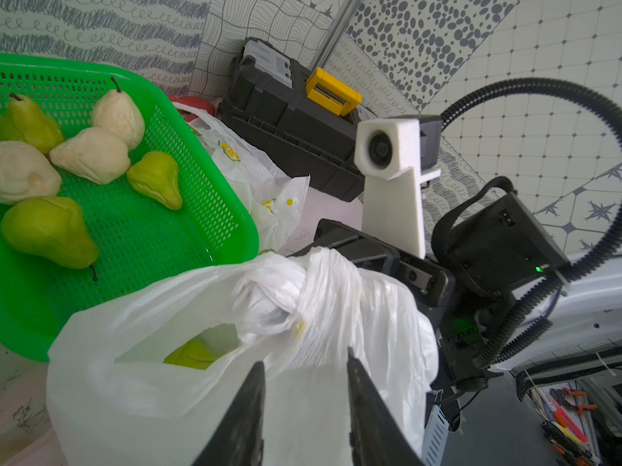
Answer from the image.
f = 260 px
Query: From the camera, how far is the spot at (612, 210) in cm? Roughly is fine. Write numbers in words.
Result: fifty-three centimetres
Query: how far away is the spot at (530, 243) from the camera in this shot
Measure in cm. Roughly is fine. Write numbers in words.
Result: eighteen centimetres
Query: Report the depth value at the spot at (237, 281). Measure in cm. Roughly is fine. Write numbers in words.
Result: thirteen centimetres
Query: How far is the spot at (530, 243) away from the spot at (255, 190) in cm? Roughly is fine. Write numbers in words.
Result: forty-three centimetres
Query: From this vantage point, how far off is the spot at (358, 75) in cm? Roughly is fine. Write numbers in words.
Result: seventy-seven centimetres
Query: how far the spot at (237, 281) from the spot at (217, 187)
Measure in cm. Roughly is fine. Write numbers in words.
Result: thirty centimetres
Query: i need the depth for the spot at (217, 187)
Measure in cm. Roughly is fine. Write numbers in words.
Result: forty centimetres
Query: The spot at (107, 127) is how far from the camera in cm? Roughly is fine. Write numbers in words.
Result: thirty-eight centimetres
